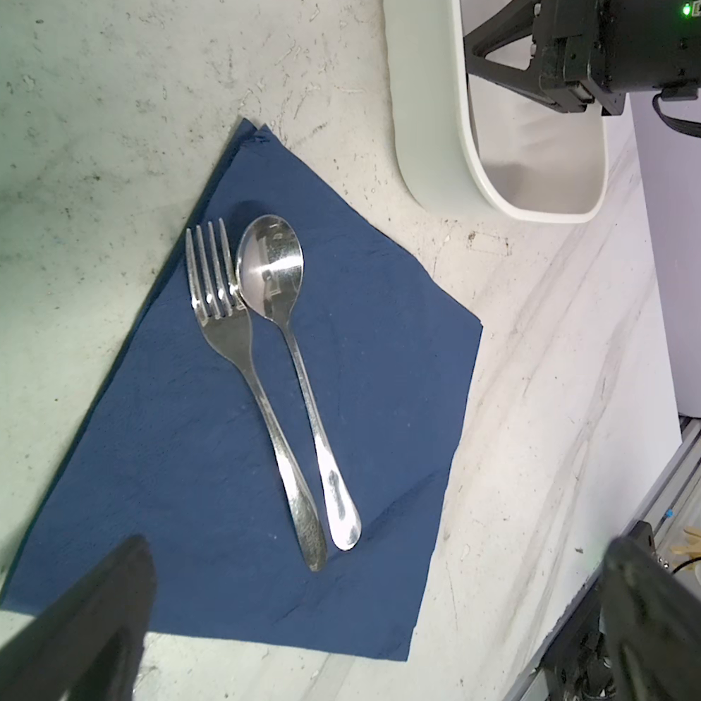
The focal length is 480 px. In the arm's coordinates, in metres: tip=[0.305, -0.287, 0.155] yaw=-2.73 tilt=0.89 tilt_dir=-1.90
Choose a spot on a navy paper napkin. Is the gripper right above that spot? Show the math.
Navy paper napkin: pixel (167, 472)
Going straight down, the gripper lands at: (167, 467)
Error right in the image: about 0.000 m
Error up in the image: about -0.002 m
Image right, in the arm's axes = (cos(yaw), sin(yaw)) = (cos(-2.73), sin(-2.73)) = (-0.916, -0.400)
Image up, in the arm's axes = (-sin(yaw), cos(yaw)) = (0.400, -0.916)
Move = error right * image right + error up * image up = 0.000 * (-0.916, -0.400) + (-0.002) * (0.400, -0.916) = (-0.001, 0.002) m
Target = tip + move = (0.305, -0.287) + (-0.001, 0.002) = (0.304, -0.285) m
Length of the move = sqrt((-0.001)^2 + 0.002^2) = 0.002 m
Lined up (within 0.02 m)? 0.002 < 0.02, so yes
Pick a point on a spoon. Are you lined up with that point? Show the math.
Spoon: pixel (271, 249)
Going straight down, the gripper lands at: (167, 467)
Error right in the image: about 0.032 m
Error up in the image: about 0.086 m
Image right, in the arm's axes = (cos(yaw), sin(yaw)) = (cos(-2.73), sin(-2.73)) = (-0.916, -0.400)
Image up, in the arm's axes = (-sin(yaw), cos(yaw)) = (0.400, -0.916)
Move = error right * image right + error up * image up = 0.032 * (-0.916, -0.400) + 0.086 * (0.400, -0.916) = (0.005, -0.092) m
Target = tip + move = (0.305, -0.287) + (0.005, -0.092) = (0.310, -0.379) m
Length of the move = sqrt(0.005^2 + (-0.092)^2) = 0.092 m
Lined up (within 0.02 m)? 0.092 >= 0.02, so no
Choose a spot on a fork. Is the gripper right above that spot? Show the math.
Fork: pixel (214, 295)
Going straight down, the gripper lands at: (167, 467)
Error right in the image: about 0.014 m
Error up in the image: about 0.067 m
Image right, in the arm's axes = (cos(yaw), sin(yaw)) = (cos(-2.73), sin(-2.73)) = (-0.916, -0.400)
Image up, in the arm's axes = (-sin(yaw), cos(yaw)) = (0.400, -0.916)
Move = error right * image right + error up * image up = 0.014 * (-0.916, -0.400) + 0.067 * (0.400, -0.916) = (0.014, -0.067) m
Target = tip + move = (0.305, -0.287) + (0.014, -0.067) = (0.319, -0.354) m
Length of the move = sqrt(0.014^2 + (-0.067)^2) = 0.068 m
Lined up (within 0.02 m)? 0.068 >= 0.02, so no
